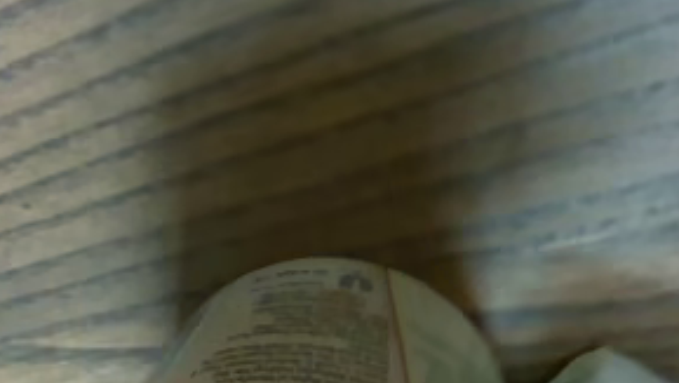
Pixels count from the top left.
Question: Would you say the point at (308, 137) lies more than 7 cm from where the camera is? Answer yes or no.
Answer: yes

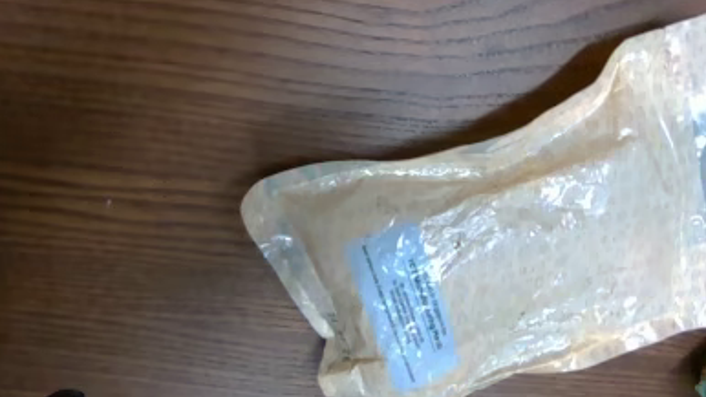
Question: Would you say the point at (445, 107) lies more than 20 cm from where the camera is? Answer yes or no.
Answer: yes

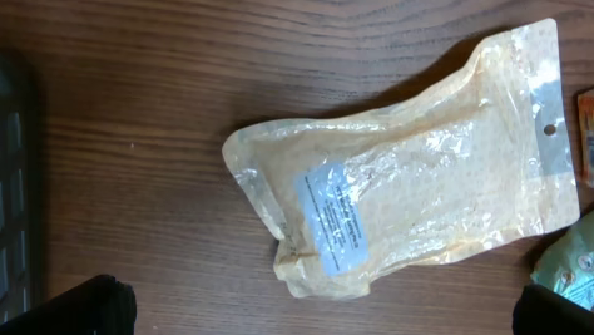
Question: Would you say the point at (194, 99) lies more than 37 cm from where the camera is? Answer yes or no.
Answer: no

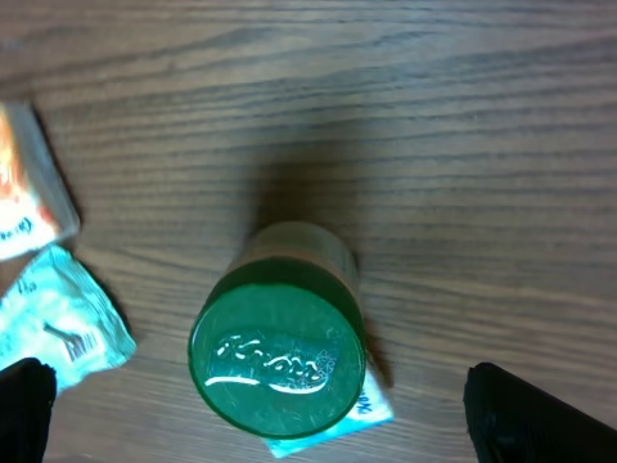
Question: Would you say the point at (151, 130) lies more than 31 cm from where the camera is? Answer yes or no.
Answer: no

